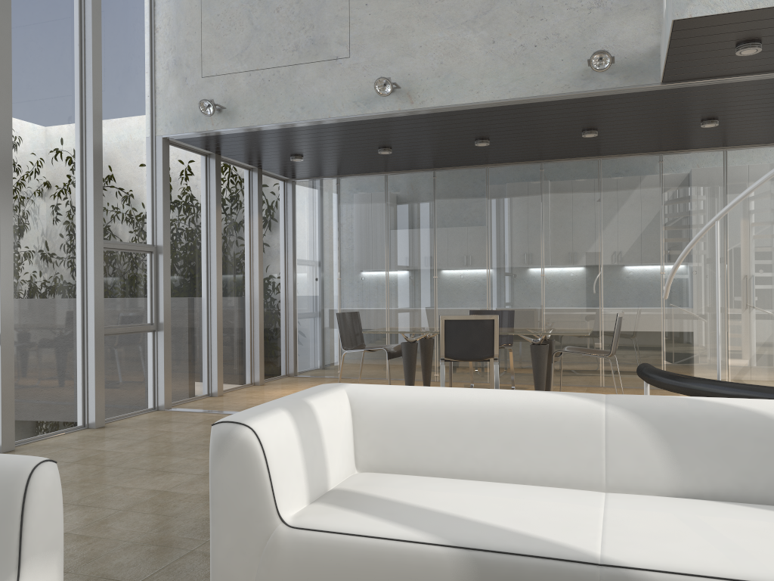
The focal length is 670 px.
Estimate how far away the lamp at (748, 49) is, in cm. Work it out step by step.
Edges: (735, 52), (762, 45)
Physical span ≈ 17.9 cm
Apparent span = √((762 - 735)² + (52 - 45)²) = 28 px
Depth = focal length × physical span / apparent span = 670 × 17.9 / 28 = 428.3 cm
